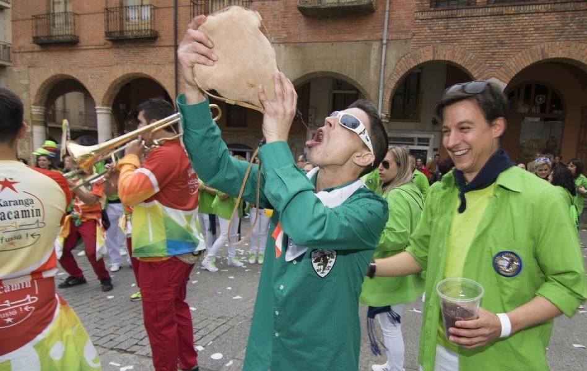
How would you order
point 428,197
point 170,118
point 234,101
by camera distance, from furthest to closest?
point 170,118 → point 428,197 → point 234,101

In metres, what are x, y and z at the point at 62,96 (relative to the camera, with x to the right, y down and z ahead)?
(-15.31, -5.88, 23.86)

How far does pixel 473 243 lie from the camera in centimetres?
168

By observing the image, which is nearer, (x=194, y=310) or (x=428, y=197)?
(x=428, y=197)

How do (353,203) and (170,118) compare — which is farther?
(170,118)

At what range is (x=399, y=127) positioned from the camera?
15.5 m

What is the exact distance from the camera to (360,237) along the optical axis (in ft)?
4.69

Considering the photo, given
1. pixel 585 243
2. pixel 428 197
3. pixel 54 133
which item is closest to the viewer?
pixel 428 197

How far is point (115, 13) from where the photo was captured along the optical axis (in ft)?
47.7

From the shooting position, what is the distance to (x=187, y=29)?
1.49 metres

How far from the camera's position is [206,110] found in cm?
158

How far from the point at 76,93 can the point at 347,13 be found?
2050cm

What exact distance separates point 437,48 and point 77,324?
11540mm

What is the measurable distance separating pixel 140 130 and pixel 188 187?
64 centimetres

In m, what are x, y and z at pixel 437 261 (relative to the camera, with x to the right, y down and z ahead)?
(0.74, 0.39, 1.86)

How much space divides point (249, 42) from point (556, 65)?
16.1 meters

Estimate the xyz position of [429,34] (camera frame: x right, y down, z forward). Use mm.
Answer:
(4141, -4594, 10984)

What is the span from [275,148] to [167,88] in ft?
45.2

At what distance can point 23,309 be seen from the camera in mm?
1924

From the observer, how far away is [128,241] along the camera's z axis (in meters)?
4.62

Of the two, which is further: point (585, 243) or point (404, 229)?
point (585, 243)

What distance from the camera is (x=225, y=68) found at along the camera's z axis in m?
1.40

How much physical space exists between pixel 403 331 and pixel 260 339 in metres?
2.97
